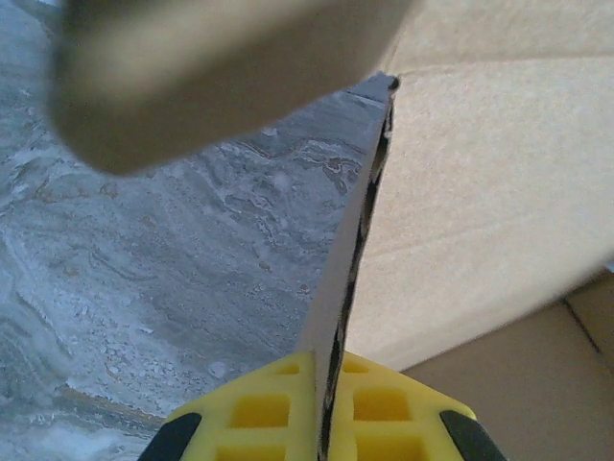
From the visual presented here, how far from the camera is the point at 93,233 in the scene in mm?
274

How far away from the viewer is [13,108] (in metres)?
0.32

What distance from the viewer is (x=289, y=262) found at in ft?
0.98

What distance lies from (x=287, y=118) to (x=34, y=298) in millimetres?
270

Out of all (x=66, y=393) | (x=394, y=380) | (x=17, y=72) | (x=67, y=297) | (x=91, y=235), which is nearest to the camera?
(x=394, y=380)

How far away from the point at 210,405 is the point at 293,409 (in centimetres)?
1.5

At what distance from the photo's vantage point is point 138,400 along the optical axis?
22.1cm

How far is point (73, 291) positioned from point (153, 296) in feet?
0.17

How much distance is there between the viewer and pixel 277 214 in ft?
1.05

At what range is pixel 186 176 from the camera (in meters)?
0.32

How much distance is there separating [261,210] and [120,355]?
15.0 cm

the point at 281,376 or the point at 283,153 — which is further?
the point at 283,153

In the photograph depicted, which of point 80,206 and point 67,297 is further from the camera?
point 80,206

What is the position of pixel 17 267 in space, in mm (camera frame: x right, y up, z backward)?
(-196, -24, -248)

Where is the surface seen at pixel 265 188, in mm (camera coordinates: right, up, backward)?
(-41, 37, -334)

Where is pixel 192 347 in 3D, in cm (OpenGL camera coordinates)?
(-7.8, -7.6, -24.5)

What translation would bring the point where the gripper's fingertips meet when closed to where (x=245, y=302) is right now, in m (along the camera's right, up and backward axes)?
(-0.049, -0.016, -0.178)

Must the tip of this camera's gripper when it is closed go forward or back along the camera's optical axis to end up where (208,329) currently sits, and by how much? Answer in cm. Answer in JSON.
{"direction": "forward", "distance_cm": 16.1}

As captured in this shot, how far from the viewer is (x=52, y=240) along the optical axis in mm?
264

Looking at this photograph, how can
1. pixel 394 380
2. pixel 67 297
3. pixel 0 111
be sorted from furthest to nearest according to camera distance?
1. pixel 0 111
2. pixel 67 297
3. pixel 394 380

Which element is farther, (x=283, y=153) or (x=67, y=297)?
(x=283, y=153)

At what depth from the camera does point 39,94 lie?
0.34 meters

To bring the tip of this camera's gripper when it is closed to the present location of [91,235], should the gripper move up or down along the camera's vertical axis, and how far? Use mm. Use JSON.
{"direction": "up", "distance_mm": 32}

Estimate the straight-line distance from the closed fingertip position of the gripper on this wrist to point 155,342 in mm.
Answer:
184

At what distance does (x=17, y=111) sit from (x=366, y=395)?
38.9cm

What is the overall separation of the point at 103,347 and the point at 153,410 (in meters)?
0.05

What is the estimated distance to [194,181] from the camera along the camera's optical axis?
32.1 cm
